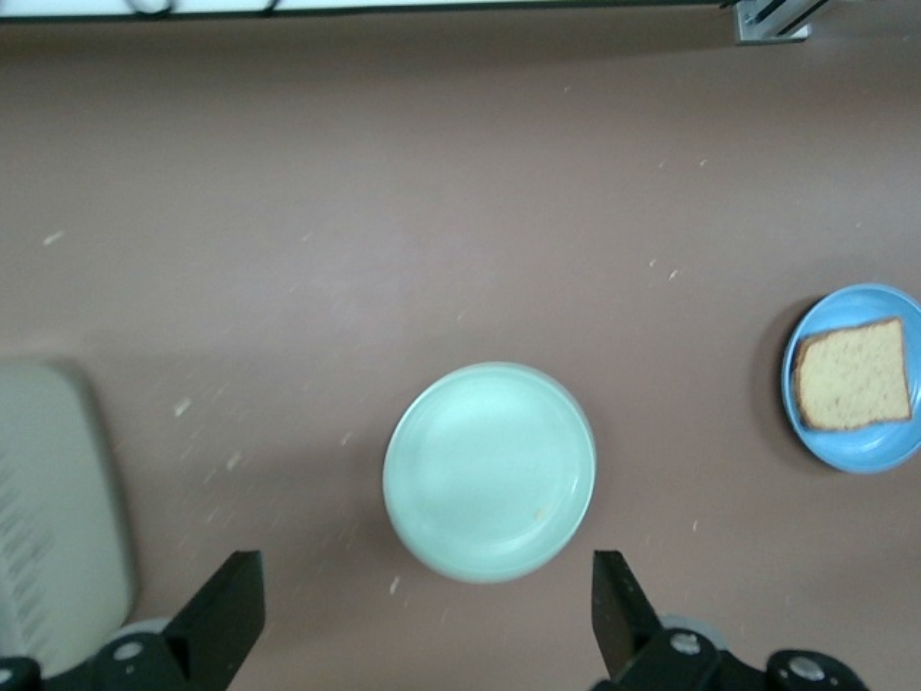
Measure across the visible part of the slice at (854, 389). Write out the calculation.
Physical span ≈ 10.4 cm
Edge pixels: (843, 328), (861, 427)
Span in the image = √((861 - 843)² + (427 - 328)²) = 101 px
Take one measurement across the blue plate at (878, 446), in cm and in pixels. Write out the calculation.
Physical span ≈ 19.5 cm
Edge pixels: (851, 287), (851, 471)
Span in the image = 471 - 287 = 184 px
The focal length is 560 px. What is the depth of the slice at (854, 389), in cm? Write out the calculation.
Depth = focal length × physical span / span in the image = 560 × 10.4 / 101 = 57.7 cm
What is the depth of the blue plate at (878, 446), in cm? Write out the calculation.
Depth = focal length × physical span / span in the image = 560 × 19.5 / 184 = 59.3 cm
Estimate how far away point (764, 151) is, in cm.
58.2
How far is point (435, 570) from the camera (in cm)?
52.5
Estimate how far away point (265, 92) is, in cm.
49.5
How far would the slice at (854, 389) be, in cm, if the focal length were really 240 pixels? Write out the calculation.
Depth = focal length × physical span / span in the image = 240 × 10.4 / 101 = 24.7 cm
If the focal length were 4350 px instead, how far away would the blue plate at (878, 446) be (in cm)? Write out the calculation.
Depth = focal length × physical span / span in the image = 4350 × 19.5 / 184 = 461.0 cm
